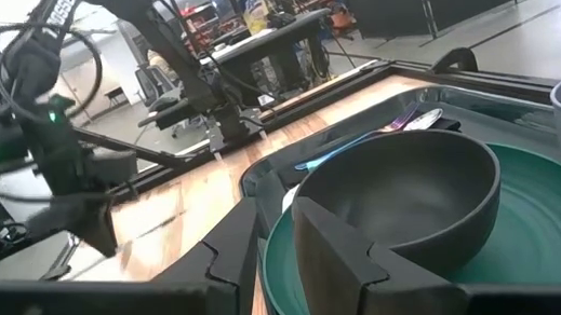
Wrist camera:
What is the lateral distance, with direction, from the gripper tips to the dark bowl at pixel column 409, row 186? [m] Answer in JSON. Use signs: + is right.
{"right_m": 0.14}
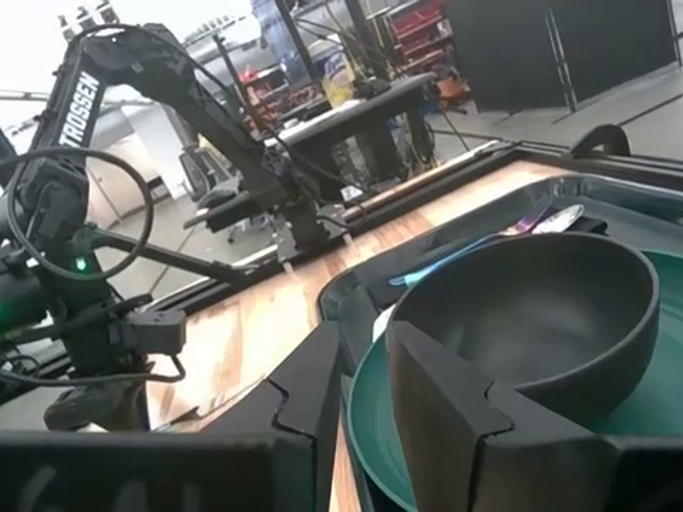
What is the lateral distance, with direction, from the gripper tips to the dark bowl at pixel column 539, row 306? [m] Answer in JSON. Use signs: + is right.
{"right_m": 0.14}
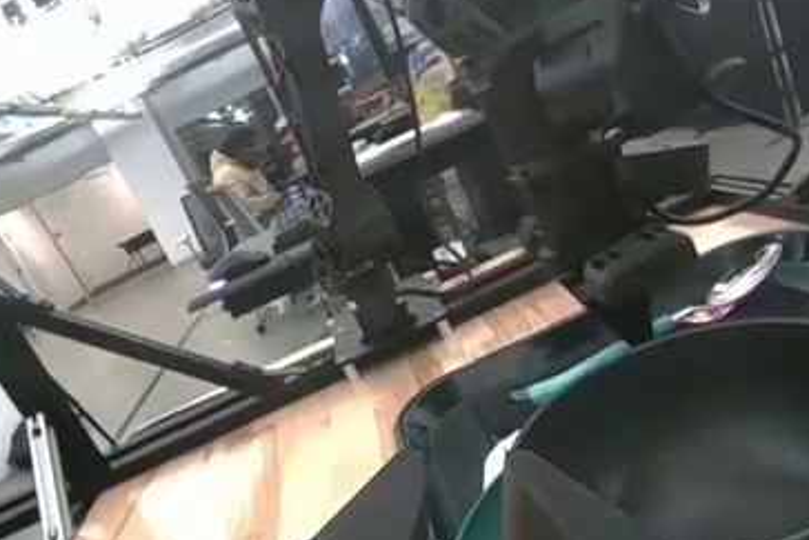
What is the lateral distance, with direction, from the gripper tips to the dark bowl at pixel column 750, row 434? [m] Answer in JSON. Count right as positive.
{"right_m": 0.15}
